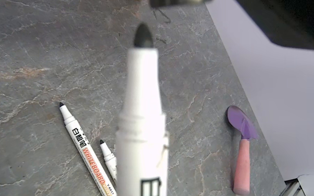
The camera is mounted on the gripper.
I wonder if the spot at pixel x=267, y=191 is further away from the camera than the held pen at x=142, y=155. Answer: yes
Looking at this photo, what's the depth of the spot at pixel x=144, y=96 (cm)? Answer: 5.4
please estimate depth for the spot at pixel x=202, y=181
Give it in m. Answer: 0.364
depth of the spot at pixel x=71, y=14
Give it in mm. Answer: 323
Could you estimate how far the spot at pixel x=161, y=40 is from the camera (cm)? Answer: 45.5
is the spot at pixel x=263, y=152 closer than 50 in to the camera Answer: yes
